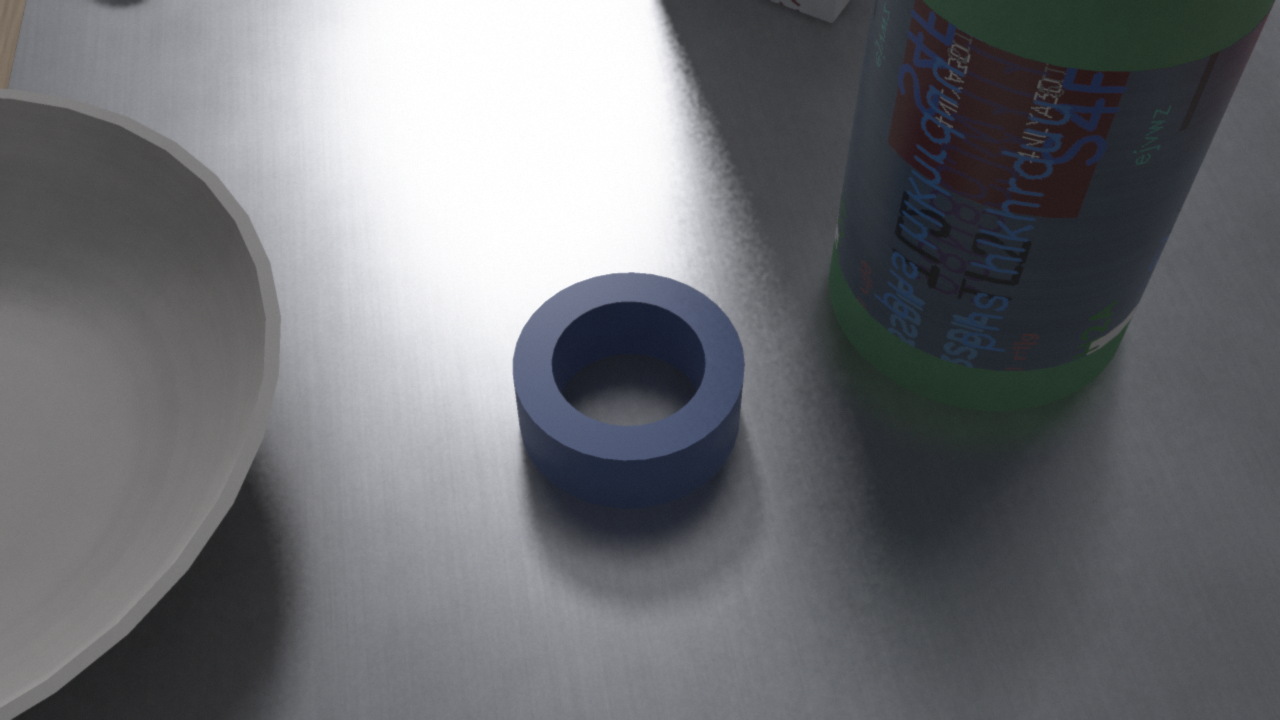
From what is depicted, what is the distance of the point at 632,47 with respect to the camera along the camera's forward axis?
14.94 inches

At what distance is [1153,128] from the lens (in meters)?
0.24

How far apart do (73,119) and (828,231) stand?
175mm

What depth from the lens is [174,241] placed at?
31.4cm

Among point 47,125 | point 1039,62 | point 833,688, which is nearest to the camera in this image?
point 1039,62

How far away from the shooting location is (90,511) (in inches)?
11.46

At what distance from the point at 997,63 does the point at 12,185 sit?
223 millimetres

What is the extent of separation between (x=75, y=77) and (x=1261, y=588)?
311 millimetres

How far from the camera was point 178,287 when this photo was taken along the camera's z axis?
311mm

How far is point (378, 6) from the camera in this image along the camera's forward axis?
390 millimetres

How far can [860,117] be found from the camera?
282mm

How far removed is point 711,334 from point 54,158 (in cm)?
15.6

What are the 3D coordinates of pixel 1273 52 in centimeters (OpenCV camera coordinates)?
(16.8, -8.2, 37.7)

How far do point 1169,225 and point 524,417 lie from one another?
0.438ft

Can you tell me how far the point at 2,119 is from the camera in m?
0.32

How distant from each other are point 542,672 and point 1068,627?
104mm

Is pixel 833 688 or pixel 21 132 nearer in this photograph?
pixel 833 688

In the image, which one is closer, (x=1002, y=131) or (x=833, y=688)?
(x=1002, y=131)

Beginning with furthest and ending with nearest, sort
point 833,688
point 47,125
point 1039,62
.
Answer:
point 47,125 → point 833,688 → point 1039,62

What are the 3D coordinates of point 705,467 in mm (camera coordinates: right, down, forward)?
(14, 22, 294)

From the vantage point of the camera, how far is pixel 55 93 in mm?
370

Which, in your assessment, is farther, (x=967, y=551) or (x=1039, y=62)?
(x=967, y=551)

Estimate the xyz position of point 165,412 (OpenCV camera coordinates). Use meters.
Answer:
(-0.100, 0.011, 0.301)
